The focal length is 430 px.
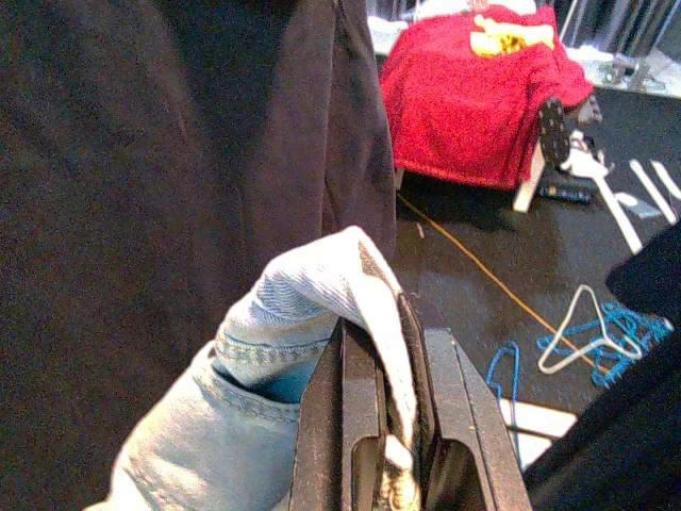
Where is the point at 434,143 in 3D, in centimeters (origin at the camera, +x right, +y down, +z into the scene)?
(25.1, -29.6, 115.4)

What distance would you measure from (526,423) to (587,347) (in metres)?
0.28

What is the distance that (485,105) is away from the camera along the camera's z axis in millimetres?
1126

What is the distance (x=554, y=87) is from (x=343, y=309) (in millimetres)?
1226

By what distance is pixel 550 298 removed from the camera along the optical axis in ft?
3.66

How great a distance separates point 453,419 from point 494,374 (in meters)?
0.95

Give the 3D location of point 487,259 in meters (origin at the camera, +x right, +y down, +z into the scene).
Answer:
(0.415, 0.021, 1.212)

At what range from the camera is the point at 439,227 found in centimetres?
130.9

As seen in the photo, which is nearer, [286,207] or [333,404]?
[333,404]

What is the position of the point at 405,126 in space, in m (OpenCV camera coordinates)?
(0.173, -0.343, 1.154)

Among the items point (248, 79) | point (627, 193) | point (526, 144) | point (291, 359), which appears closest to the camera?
point (291, 359)

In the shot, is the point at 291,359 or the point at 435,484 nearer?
the point at 435,484

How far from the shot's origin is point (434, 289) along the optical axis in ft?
3.65

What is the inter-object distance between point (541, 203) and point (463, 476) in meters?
1.54

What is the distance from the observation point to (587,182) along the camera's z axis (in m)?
1.45

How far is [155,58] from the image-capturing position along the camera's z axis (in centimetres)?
25.4

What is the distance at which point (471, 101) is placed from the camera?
1.13 metres

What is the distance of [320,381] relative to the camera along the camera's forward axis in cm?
7.4

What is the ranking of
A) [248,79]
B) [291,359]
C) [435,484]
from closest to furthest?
1. [435,484]
2. [291,359]
3. [248,79]

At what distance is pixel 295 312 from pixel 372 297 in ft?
0.08

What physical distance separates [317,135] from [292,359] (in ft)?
0.81

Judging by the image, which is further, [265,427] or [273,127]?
[273,127]

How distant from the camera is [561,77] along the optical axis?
1.13 metres
